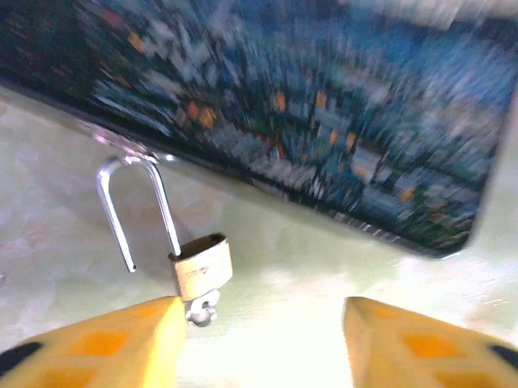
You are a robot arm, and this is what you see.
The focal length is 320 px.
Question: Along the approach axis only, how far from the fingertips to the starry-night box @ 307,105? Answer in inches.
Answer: 1.3 inches

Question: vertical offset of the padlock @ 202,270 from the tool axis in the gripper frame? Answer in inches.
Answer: down 1.4 inches

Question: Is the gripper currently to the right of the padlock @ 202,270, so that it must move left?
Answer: yes

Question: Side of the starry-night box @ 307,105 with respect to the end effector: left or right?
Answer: right

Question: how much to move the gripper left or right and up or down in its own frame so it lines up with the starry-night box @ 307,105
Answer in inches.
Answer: right 0.5 inches, then up 1.9 inches

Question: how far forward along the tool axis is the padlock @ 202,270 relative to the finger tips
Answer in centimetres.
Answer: 4.9 centimetres

